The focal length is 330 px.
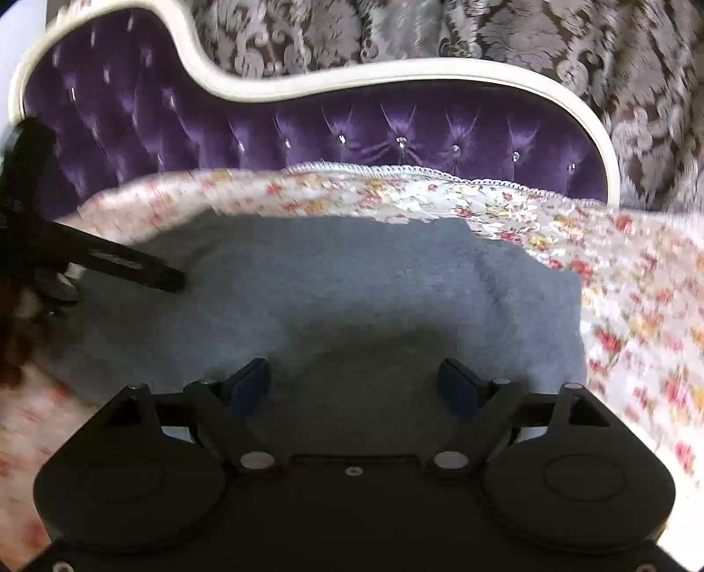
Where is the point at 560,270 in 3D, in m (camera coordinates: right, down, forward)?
(0.164, -0.014, 0.227)

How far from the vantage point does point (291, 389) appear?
0.157 meters

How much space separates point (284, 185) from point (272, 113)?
18.1 centimetres

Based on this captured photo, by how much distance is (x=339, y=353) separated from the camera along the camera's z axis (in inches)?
6.90

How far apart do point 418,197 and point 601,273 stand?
0.723 feet

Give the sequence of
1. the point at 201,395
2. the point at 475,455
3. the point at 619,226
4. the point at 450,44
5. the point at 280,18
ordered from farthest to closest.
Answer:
1. the point at 280,18
2. the point at 450,44
3. the point at 619,226
4. the point at 201,395
5. the point at 475,455

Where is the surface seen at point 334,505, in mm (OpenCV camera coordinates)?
(-4, 36, 46)

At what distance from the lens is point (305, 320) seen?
0.649 feet

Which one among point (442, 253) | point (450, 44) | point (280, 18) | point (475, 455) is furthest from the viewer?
point (280, 18)

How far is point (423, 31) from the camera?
1.236 ft

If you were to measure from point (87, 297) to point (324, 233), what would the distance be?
8.88 inches

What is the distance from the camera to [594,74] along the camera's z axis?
0.345 m

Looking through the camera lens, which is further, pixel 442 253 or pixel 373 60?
pixel 373 60

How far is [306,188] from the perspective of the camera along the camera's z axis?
39.5 cm

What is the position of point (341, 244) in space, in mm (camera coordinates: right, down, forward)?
(-12, -36, 272)

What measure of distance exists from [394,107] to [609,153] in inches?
14.56

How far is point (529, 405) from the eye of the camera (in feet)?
0.253

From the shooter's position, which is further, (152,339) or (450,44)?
(450,44)

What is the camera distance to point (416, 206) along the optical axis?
0.356 metres

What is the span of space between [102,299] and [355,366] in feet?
0.715

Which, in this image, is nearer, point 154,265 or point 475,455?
point 475,455

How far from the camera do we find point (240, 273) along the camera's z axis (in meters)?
0.238

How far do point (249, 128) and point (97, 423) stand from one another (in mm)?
545
